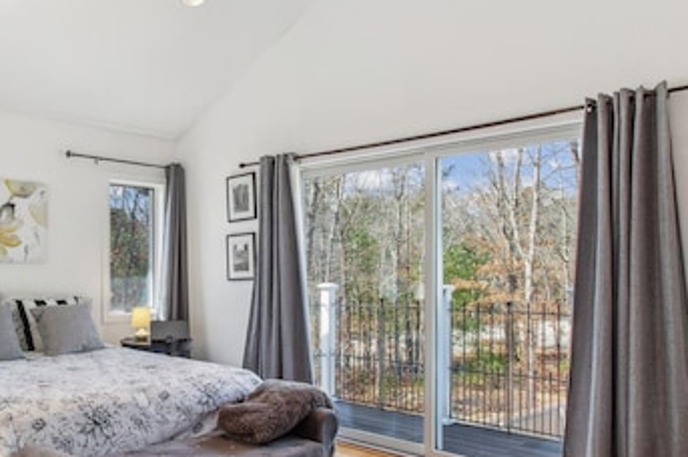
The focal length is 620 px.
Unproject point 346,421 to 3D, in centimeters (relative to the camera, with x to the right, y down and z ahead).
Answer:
(0, 145, 461)

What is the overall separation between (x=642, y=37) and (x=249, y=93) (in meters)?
2.80

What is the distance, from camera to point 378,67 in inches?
172

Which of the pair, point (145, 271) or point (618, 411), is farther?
point (145, 271)

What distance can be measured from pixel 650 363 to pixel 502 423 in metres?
1.17

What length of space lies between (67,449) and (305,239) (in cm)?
272

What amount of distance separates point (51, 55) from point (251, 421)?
114 inches

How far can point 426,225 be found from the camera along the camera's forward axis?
419cm

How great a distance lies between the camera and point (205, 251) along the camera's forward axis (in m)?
5.34

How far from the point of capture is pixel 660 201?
322 cm

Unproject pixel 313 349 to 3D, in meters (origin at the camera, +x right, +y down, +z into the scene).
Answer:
(-0.25, 0.94, 4.74)

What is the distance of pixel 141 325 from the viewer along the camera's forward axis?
15.9 feet

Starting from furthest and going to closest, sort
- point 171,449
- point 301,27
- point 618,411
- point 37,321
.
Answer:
point 301,27
point 37,321
point 618,411
point 171,449

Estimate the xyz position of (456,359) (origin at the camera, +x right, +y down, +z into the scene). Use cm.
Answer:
(71, 86, 415)

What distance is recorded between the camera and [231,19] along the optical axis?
4397 millimetres

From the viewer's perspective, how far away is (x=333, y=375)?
4.72m

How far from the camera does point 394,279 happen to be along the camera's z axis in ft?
14.3

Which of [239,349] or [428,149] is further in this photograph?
[239,349]

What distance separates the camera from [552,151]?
3805 mm

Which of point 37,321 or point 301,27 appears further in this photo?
point 301,27

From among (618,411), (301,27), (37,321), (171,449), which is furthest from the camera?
(301,27)

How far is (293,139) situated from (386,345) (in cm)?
170

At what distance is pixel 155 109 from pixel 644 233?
3.68 meters
